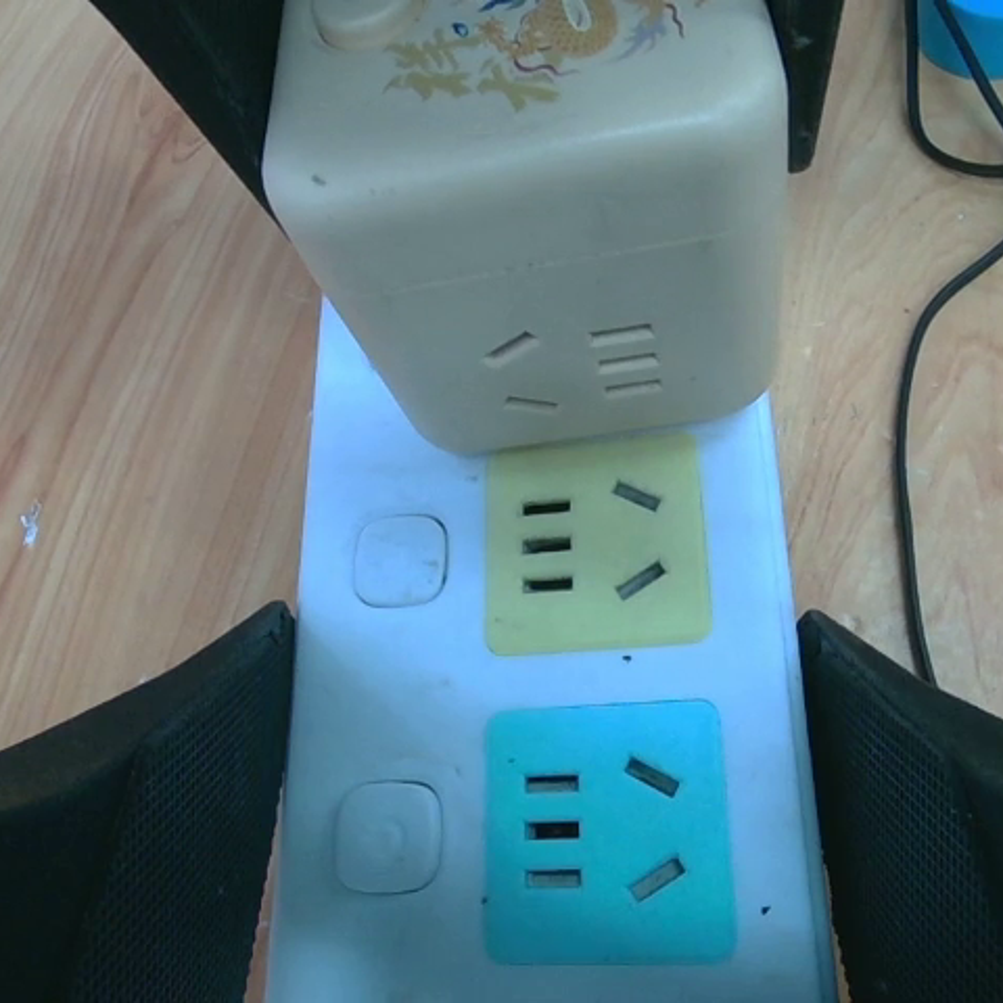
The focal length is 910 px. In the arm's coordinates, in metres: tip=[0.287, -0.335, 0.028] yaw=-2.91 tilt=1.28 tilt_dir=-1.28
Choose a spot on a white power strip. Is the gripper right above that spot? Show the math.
White power strip: at (542, 851)
Going straight down, the gripper lands at: (557, 622)
Gap right in the picture: about 0.002 m
Gap up in the picture: about -0.036 m
Picture right, in the arm's axes = (cos(yaw), sin(yaw)) = (cos(-2.91), sin(-2.91)) = (-0.973, -0.230)
Picture up, in the arm's axes = (-sin(yaw), cos(yaw)) = (0.230, -0.973)
Move = gap right * picture right + gap up * picture up = 0.002 * (-0.973, -0.230) + (-0.036) * (0.230, -0.973) = (-0.010, 0.035) m
New position = tip + move = (0.287, -0.335) + (-0.010, 0.035) = (0.277, -0.300) m
Distance to move = sqrt((-0.010)^2 + 0.035^2) = 0.036 m
Lined up (within 0.02 m)? 0.036 >= 0.02, so no
